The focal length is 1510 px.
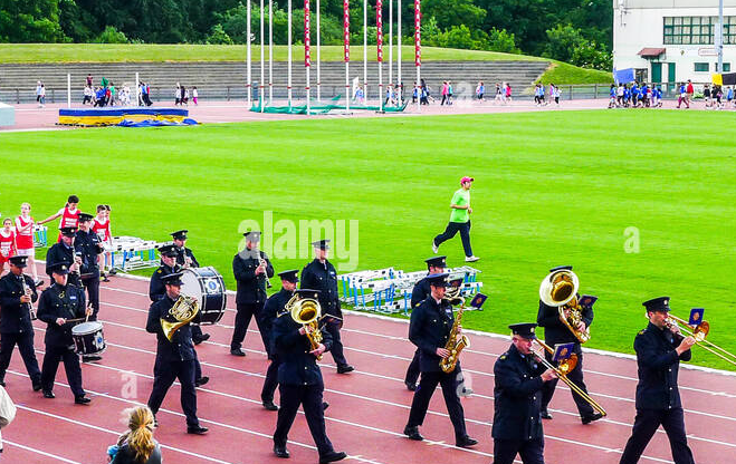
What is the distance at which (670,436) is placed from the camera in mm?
13937

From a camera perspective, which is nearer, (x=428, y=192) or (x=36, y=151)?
(x=428, y=192)

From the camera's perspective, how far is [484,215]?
32.9 m

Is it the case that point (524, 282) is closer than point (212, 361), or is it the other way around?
point (212, 361)

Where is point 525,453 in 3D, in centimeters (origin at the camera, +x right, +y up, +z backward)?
(134, -188, -1284)

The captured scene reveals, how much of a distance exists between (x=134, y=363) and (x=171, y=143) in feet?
103

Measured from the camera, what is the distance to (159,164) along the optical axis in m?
43.6

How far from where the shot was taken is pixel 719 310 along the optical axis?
2269 cm

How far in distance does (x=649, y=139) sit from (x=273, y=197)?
62.8 ft

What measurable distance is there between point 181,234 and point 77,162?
25064mm

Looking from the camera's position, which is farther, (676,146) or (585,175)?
(676,146)

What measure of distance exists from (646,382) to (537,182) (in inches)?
995

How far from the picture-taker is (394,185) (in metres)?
38.5

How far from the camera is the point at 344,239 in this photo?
29.8 meters

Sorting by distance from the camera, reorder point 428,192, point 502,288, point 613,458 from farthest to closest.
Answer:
point 428,192, point 502,288, point 613,458

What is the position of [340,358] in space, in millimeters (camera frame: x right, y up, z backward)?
(-351, -1593, -18970)

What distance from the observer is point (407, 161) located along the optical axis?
44.3m

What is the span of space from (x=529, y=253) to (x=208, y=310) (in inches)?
416

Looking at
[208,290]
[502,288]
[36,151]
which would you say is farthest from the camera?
[36,151]

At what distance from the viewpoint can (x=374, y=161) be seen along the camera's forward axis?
4415cm

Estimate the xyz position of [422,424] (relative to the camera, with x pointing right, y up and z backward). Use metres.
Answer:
(0.60, -2.11, -16.54)

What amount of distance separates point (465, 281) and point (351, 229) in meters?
8.08

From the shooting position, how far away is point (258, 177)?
40064mm
